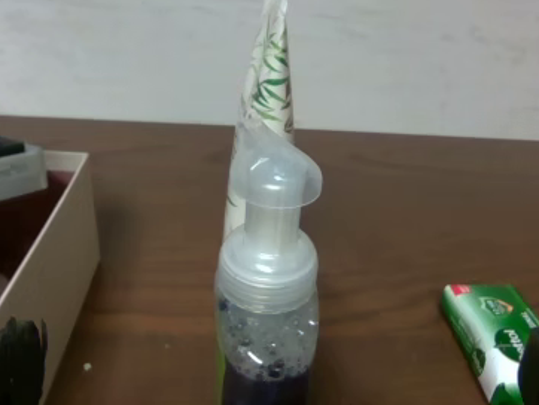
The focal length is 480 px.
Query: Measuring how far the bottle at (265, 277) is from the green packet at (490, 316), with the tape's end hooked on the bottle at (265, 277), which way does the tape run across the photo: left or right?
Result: Right
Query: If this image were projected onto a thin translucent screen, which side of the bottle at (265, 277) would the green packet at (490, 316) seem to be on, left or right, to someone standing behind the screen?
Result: Left
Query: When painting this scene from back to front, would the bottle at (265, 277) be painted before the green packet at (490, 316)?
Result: No
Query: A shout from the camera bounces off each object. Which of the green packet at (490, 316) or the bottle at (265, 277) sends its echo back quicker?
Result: The bottle
